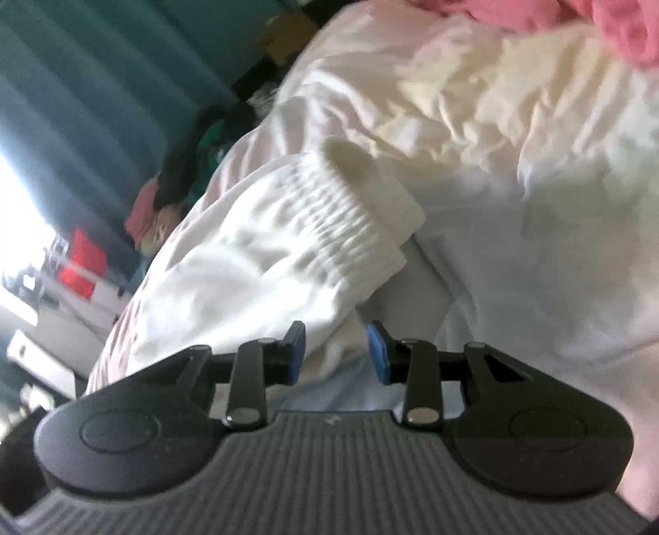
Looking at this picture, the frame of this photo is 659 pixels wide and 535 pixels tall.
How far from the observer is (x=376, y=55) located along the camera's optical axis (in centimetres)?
39.5

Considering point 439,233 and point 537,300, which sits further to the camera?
point 439,233

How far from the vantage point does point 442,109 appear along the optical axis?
28.5cm

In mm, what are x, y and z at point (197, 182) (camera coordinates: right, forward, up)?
(-532, 1065, 297)

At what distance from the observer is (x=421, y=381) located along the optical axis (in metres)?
0.07

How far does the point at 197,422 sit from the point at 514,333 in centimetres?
17.0

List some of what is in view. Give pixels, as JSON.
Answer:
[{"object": "ribbed cuff", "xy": [354, 214]}]

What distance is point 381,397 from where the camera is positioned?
172 mm

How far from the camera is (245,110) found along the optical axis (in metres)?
1.12

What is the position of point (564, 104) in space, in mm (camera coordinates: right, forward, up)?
(210, 191, 141)

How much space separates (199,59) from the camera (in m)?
1.23

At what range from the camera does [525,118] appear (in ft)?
0.72

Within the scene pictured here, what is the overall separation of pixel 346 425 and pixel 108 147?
1.64 m

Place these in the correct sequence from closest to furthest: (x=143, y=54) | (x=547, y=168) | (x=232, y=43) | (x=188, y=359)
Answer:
(x=188, y=359)
(x=547, y=168)
(x=143, y=54)
(x=232, y=43)

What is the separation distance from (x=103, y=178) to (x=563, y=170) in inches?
65.49

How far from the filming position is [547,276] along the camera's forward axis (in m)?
0.16

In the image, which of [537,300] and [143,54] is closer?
[537,300]

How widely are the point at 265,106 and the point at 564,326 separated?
1252 millimetres
